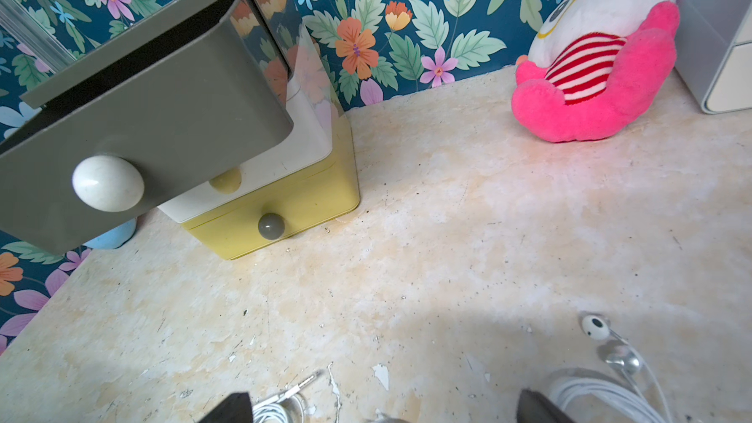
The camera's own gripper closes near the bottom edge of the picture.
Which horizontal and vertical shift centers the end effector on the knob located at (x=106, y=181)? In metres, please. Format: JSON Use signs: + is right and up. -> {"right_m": -0.146, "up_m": 0.049}
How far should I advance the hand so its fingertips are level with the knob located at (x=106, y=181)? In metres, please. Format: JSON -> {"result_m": 0.086}
